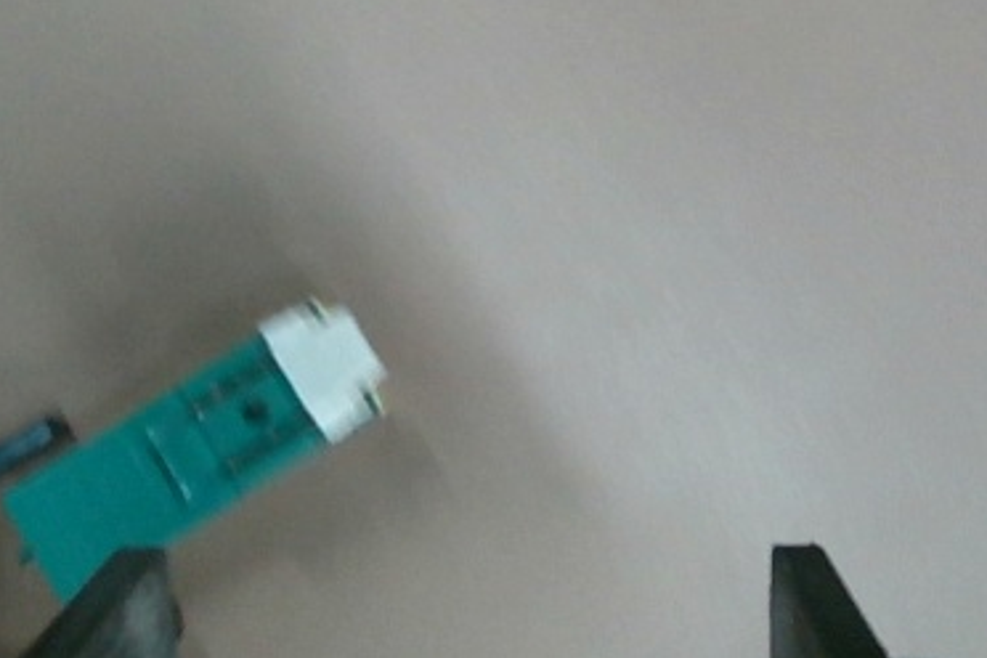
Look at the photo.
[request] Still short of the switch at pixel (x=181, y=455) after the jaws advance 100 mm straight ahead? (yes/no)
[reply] yes
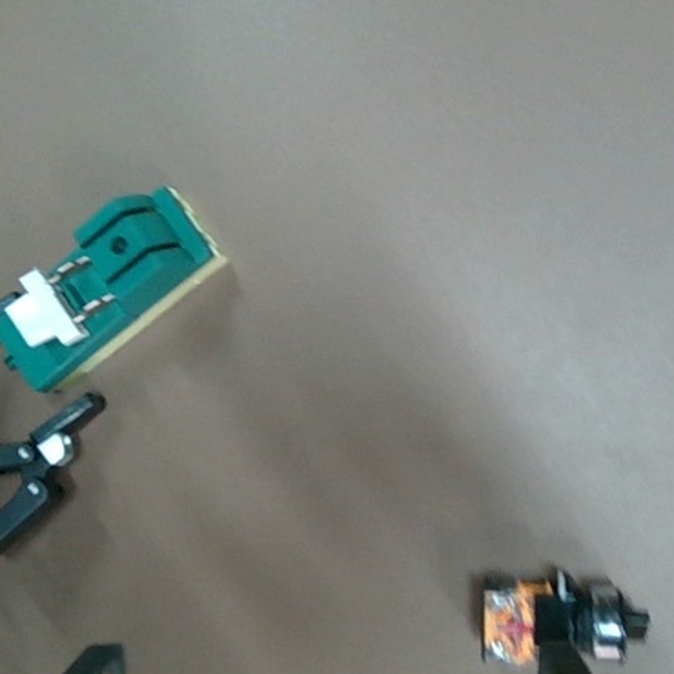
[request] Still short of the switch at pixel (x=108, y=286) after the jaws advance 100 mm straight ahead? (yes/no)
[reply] yes
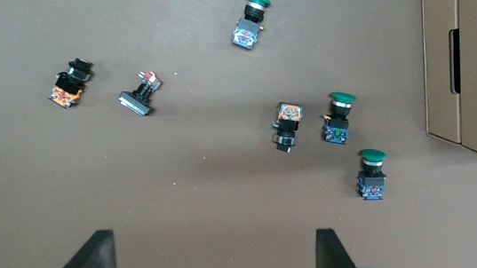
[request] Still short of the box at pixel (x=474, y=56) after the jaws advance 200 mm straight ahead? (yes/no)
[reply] yes
